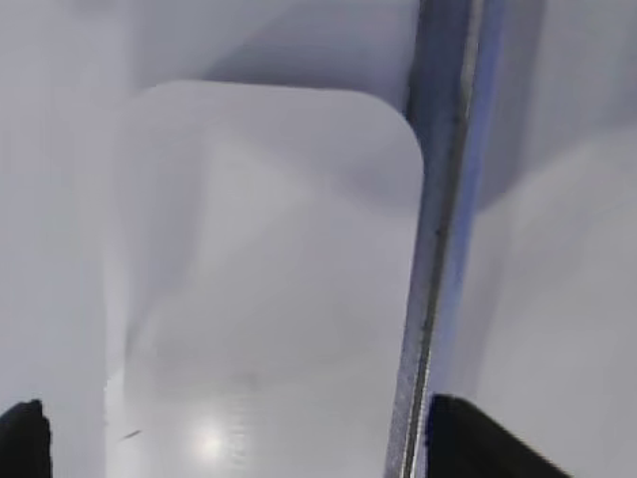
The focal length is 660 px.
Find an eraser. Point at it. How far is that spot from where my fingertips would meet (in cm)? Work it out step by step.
Where the fingertips would meet: at (234, 440), depth ≈ 12.1 cm
Eraser: at (257, 355), depth ≈ 13.7 cm
Forward = object depth - fingertip depth = 13.7 - 12.1 = 1.6 cm
Right of the fingertips ≈ 0.5 cm
Down from the fingertips ≈ -1.4 cm
Straight-line distance = √(forward² + right² + down²) = √(1.6² + 0.5² + (-1.4)²) = 2.2 cm
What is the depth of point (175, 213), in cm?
13.1
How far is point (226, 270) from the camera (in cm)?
13.3
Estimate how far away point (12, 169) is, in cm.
16.6
